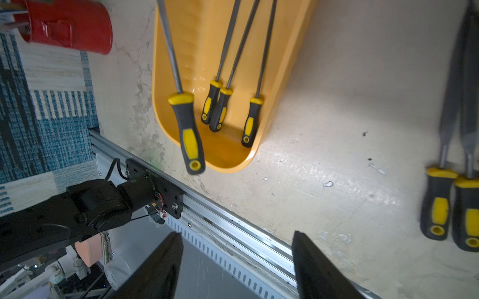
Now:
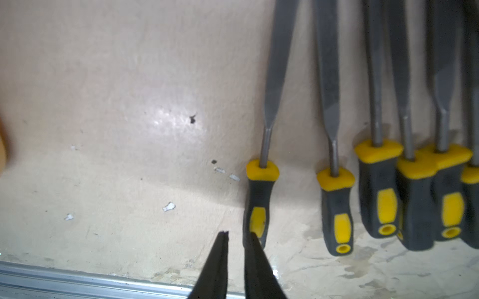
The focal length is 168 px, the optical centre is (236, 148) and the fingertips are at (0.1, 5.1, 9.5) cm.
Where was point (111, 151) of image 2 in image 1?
[310, 145]
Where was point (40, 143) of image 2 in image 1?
[278, 137]
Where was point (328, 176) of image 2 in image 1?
[463, 178]
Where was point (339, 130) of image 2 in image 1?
[475, 148]
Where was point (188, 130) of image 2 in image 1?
[359, 139]
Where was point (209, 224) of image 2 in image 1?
[351, 203]
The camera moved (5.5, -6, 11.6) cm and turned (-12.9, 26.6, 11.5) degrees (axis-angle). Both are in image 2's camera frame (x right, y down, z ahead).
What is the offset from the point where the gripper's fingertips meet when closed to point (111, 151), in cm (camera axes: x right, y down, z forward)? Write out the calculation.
Same point in image 1: (310, 145)
Lens distortion: small
Without the rotation = (310, 145) rotated by (12.9, -26.6, -11.5) degrees = (223, 101)
Disparity in x = 223 − 111 = 112 px
Pixels from centre = 223 − 236 = -13 px
Depth = (focal length × move right − pixels from centre × move ahead) ÷ disparity = (168 × 5.5 − (-13) × 11.6) ÷ 112 = (924 − (-150.8)) ÷ 112 = 1074.8 ÷ 112 = 9.6 cm
Right of the camera = (x − centre x) × depth ÷ focal length = (111 − 236) × 9.6 ÷ 168 = -7.1 cm
Down from the camera = (y − centre y) × depth ÷ focal length = (151 − 148) × 9.6 ÷ 168 = 0.2 cm
Offset = (right, down, depth) − fingertips = (-7.1, 0.2, 9.6) − (0.1, 5.1, 9.5) = (-7.2, -4.9, 0.1) cm
Would closing now pinch that exact spot? no
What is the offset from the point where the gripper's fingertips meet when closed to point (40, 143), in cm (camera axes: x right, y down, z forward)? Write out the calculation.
Same point in image 1: (278, 137)
Lens distortion: small
Without the rotation = (278, 137) rotated by (12.9, -26.6, -11.5) degrees = (192, 97)
Disparity in x = 192 − 40 = 152 px
Pixels from centre = 192 − 236 = -44 px
Depth = (focal length × move right − pixels from centre × move ahead) ÷ disparity = (168 × 5.5 − (-44) × 11.6) ÷ 152 = (924 − (-510.4)) ÷ 152 = 1434.4 ÷ 152 = 9.4 cm
Right of the camera = (x − centre x) × depth ÷ focal length = (40 − 236) × 9.4 ÷ 168 = -11.0 cm
Down from the camera = (y − centre y) × depth ÷ focal length = (143 − 148) × 9.4 ÷ 168 = -0.3 cm
Offset = (right, down, depth) − fingertips = (-11.0, -0.3, 9.4) − (0.1, 5.1, 9.5) = (-11.1, -5.4, -0.1) cm
Would closing now pinch that exact spot? no
